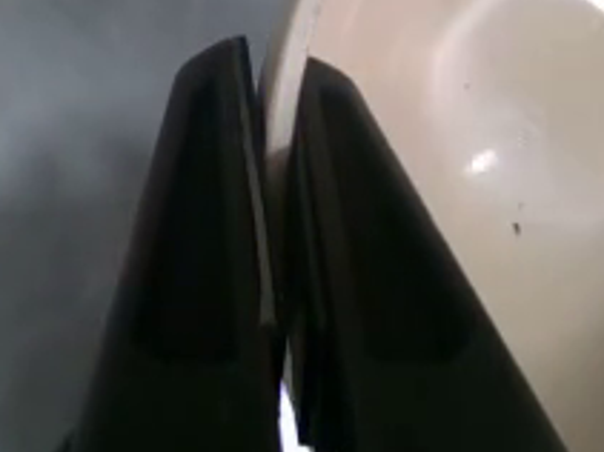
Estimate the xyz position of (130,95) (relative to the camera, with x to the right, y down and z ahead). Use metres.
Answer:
(-0.130, -0.099, 0.694)

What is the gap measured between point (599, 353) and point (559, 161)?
35 millimetres

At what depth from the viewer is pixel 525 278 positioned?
0.173 metres

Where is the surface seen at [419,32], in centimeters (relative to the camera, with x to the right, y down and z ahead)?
(1.9, -3.2, 15.6)

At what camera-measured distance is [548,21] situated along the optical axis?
0.166 metres

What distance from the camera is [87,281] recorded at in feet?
2.268

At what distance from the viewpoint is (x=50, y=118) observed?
0.678 meters

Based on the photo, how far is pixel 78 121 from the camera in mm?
684

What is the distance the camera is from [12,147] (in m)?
0.671

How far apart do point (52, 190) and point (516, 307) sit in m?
0.555

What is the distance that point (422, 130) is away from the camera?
0.162 m

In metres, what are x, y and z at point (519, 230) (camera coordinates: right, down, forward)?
(0.038, 0.000, 0.172)

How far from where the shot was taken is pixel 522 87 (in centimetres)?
16.8

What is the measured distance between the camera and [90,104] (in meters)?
0.686
